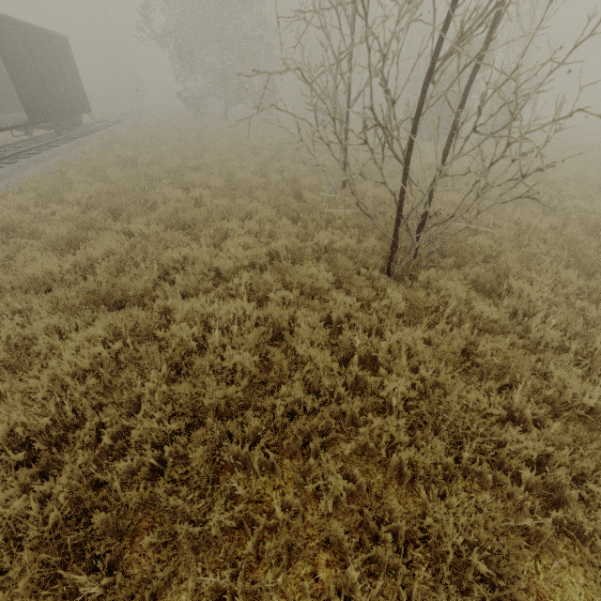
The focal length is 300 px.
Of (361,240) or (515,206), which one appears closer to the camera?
(361,240)

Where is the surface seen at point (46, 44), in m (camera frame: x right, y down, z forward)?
(-12.51, -12.60, 14.80)

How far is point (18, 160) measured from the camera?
12445 mm

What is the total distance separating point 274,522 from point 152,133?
24.5 meters

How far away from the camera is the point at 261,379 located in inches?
161

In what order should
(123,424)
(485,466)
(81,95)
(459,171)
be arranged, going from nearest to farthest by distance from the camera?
(485,466)
(123,424)
(459,171)
(81,95)

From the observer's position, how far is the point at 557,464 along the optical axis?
2852 mm

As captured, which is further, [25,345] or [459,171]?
[459,171]

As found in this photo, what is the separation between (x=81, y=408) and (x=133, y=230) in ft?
17.1

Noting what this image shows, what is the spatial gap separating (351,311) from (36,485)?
4.00m

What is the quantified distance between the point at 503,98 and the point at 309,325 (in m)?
3.64

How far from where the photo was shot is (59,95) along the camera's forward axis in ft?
50.4

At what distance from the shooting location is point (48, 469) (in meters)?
3.01

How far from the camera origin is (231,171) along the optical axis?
1202 centimetres

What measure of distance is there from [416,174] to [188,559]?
1232 centimetres

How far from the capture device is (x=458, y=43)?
13.8ft

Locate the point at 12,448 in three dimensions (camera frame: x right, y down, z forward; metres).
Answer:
(-2.84, 1.46, 2.96)

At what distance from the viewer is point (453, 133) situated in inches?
209

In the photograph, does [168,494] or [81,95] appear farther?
[81,95]

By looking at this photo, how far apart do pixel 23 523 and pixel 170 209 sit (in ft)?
24.0

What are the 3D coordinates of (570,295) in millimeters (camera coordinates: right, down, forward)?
(4783, -92, 5324)

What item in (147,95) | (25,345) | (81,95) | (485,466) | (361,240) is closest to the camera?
(485,466)

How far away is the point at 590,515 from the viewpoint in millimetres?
2662
